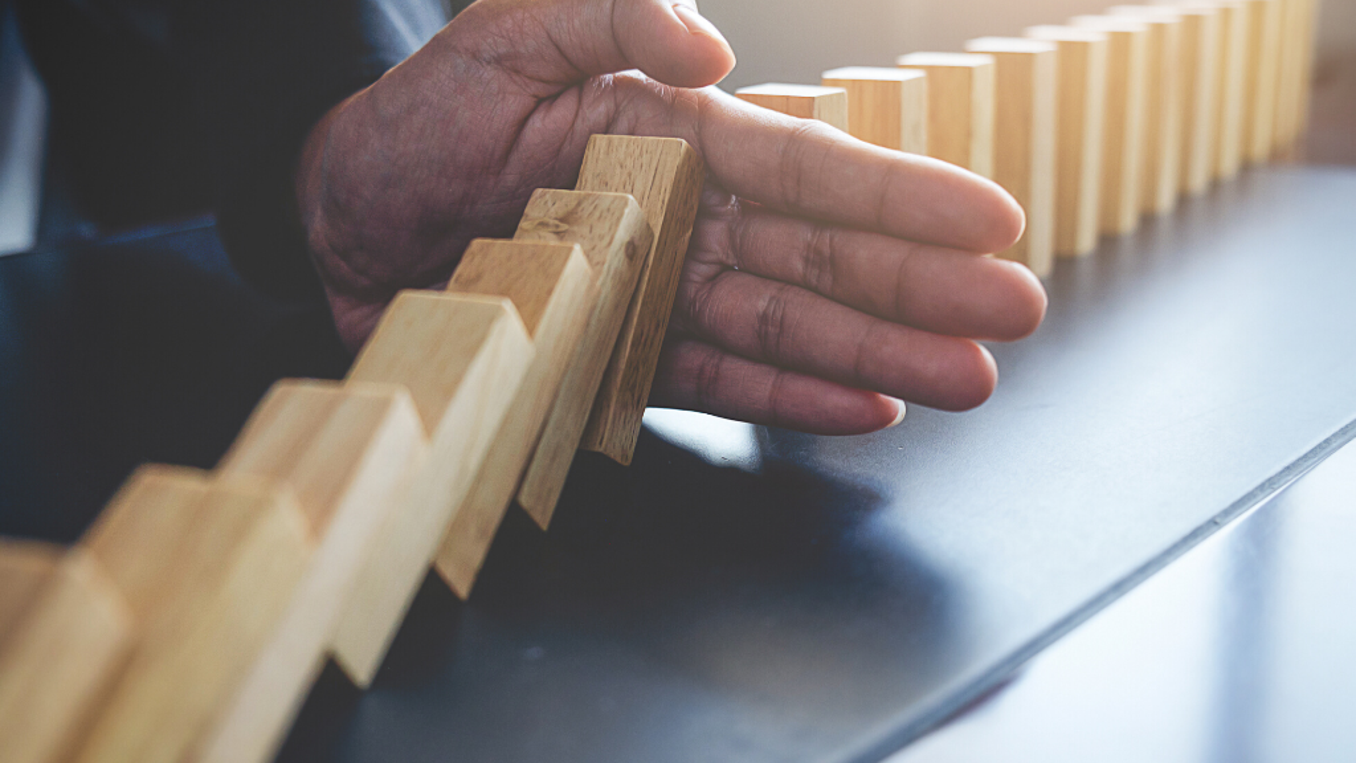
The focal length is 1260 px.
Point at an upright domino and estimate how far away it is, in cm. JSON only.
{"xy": [657, 285], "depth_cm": 29.1}
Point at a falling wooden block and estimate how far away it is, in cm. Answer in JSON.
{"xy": [458, 427], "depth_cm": 21.6}
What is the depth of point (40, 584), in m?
0.17
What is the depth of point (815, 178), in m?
0.31
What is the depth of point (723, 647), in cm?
22.9
